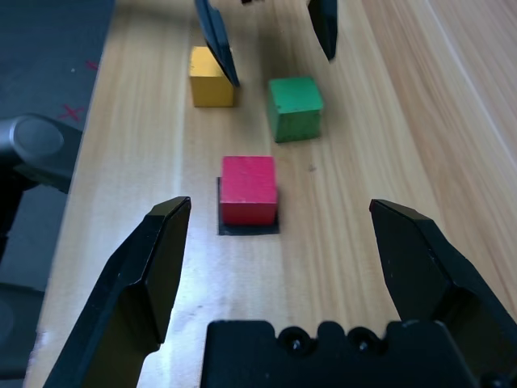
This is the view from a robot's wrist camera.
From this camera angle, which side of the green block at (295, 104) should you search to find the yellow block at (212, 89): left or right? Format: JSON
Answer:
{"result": "left"}
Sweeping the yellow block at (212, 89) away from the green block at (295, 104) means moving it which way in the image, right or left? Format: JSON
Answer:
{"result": "left"}
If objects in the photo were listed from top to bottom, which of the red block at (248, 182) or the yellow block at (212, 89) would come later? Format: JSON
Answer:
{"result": "the red block"}
